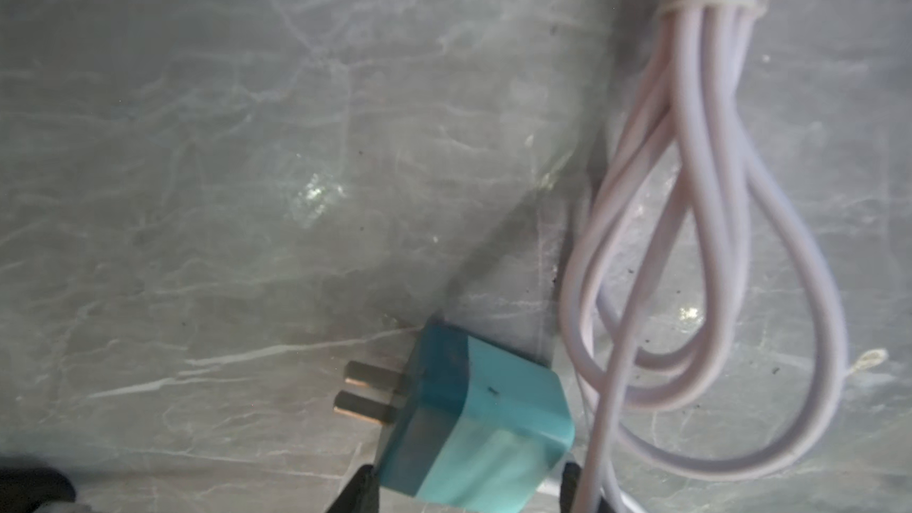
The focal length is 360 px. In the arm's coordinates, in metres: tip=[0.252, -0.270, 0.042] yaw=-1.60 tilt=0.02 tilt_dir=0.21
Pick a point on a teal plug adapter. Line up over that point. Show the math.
Teal plug adapter: at (475, 420)
Spot straight below the gripper: (473, 481)
Gap right in the picture ≈ 0.001 m
Gap up in the picture ≈ 0.020 m
Picture right, in the arm's axes = (cos(yaw), sin(yaw)) = (cos(-1.60), sin(-1.60)) = (-0.029, -1.000)
Picture up, in the arm's axes = (-sin(yaw), cos(yaw)) = (1.000, -0.029)
Move = gap right × picture right + gap up × picture up = 0.001 × (-0.029, -1.000) + 0.020 × (1.000, -0.029) = (0.020, -0.002) m
Goal = tip + move = (0.252, -0.270) + (0.020, -0.002) = (0.272, -0.272) m
Distance to move = √(0.020² + (-0.002)²) = 0.02010 m
Lined up to begin with (within 0.02 m)? 0.02010 ≥ 0.02, so no
